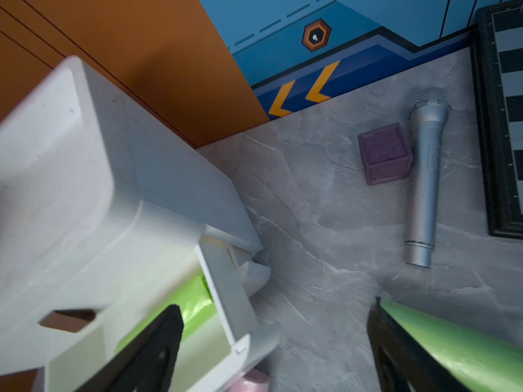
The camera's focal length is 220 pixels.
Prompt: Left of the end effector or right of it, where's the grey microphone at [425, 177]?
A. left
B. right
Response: B

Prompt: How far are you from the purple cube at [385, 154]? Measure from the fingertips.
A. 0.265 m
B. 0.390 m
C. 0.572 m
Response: A

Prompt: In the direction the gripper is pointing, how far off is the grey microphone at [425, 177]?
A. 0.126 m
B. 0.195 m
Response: B

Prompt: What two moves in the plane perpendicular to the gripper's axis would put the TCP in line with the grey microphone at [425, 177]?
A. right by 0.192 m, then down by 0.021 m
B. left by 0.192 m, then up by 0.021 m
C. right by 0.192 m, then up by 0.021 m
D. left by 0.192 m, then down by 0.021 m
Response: A

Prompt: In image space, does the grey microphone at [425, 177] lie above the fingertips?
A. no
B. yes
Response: B

